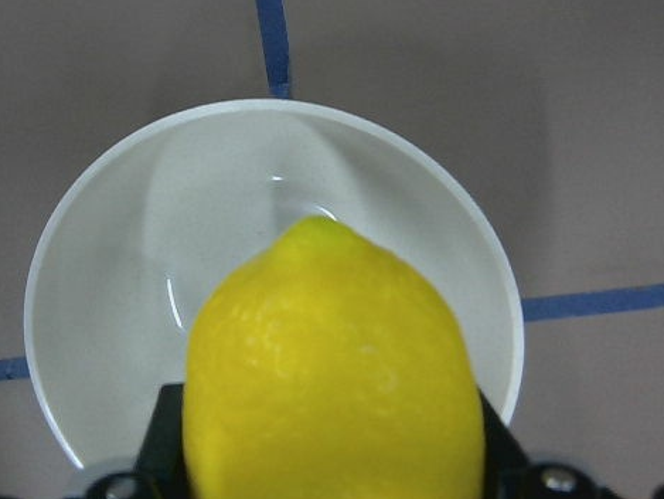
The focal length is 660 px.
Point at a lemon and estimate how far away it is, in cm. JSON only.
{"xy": [333, 397], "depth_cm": 10.9}
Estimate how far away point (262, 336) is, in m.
0.115
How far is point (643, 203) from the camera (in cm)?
24.4
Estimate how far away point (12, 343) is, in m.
0.283
